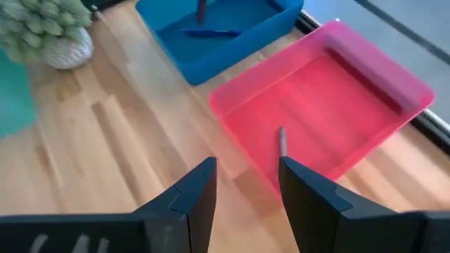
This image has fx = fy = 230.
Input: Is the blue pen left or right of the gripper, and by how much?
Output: 7.2 centimetres left
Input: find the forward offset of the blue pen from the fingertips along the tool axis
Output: about 38.6 centimetres
